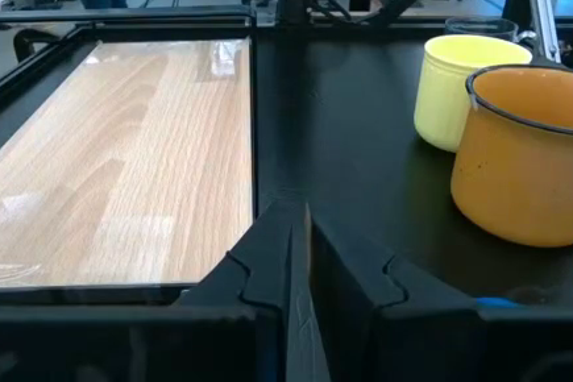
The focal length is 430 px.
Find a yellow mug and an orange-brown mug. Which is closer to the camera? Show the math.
Yellow mug: pixel (459, 53), depth ≈ 39.2 cm
Orange-brown mug: pixel (561, 140), depth ≈ 25.0 cm
Comparison: 25.0 < 39.2
Answer: orange-brown mug
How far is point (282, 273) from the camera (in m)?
0.068
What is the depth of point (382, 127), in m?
0.449
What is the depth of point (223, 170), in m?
0.310
